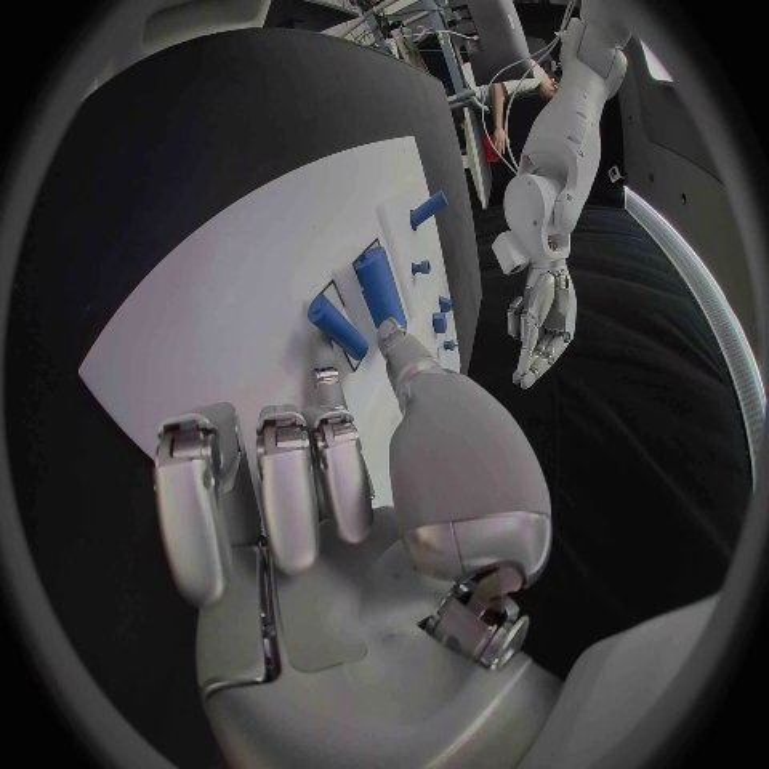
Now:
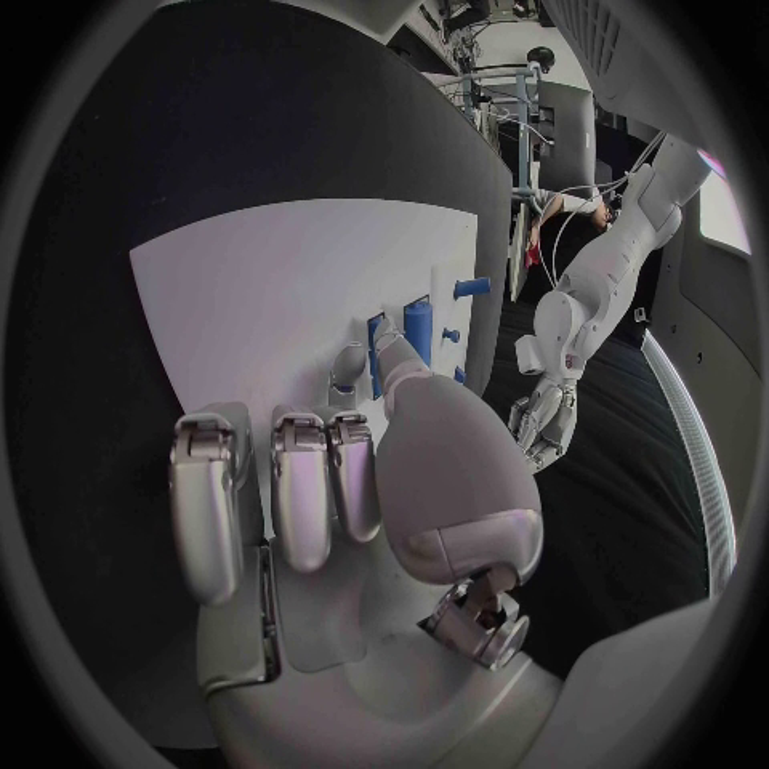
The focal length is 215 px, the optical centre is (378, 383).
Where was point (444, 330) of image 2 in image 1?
[412, 266]
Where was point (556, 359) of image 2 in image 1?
[539, 245]
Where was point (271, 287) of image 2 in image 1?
[207, 320]
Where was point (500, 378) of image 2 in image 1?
[493, 289]
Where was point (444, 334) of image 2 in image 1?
[413, 269]
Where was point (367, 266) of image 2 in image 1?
[301, 244]
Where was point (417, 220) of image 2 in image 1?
[343, 170]
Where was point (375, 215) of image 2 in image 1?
[293, 189]
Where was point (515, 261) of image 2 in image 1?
[475, 169]
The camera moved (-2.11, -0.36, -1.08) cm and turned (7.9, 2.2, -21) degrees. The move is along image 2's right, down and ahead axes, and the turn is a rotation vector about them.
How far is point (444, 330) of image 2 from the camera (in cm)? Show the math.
Match in image 1: (412, 266)
Lens distortion: too large to triangulate
Depth by eye ≈ 25.9 cm
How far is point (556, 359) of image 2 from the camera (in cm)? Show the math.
Match in image 1: (539, 245)
Lens distortion: too large to triangulate
Depth by eye ≈ 25.8 cm
